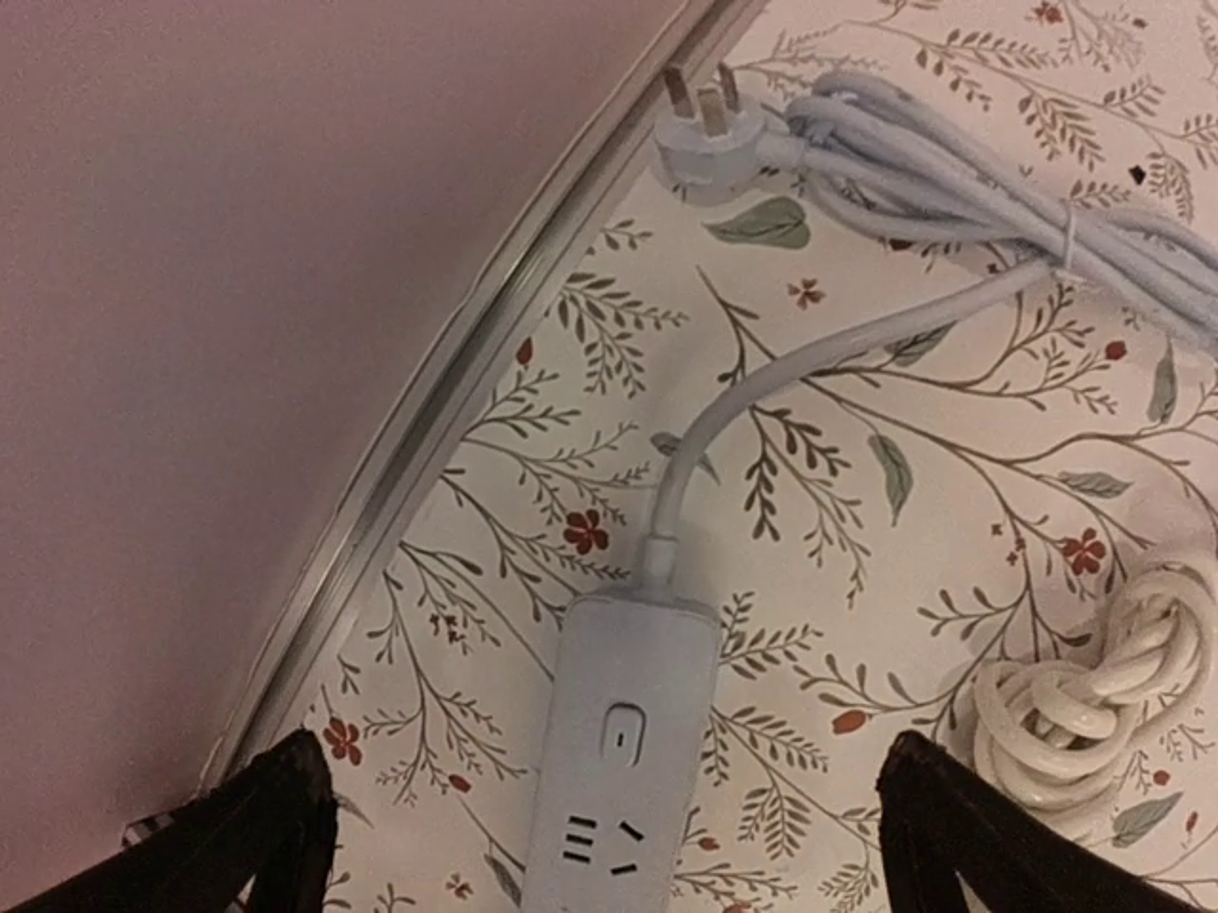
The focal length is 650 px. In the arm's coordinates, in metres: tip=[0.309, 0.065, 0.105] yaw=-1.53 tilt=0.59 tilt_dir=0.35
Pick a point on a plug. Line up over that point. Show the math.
Plug: at (708, 141)
Spot straight below the gripper: (662, 679)
Offset right in the image ≈ 0.016 m
Offset up in the image ≈ 0.156 m
Image right, in the arm's axes = (cos(yaw), sin(yaw)) = (cos(-1.53), sin(-1.53)) = (0.041, -0.999)
Image up, in the arm's axes = (-sin(yaw), cos(yaw)) = (0.999, 0.041)
Move = offset right · image right + offset up · image up = 0.016 · (0.041, -0.999) + 0.156 · (0.999, 0.041) = (0.157, -0.010) m
Goal = tip + move = (0.309, 0.065) + (0.157, -0.010) = (0.466, 0.055) m
Length of the move = √(0.157² + (-0.010)²) = 0.157 m
Lined up before the move (within 0.02 m)? 0.157 ≥ 0.02, so no
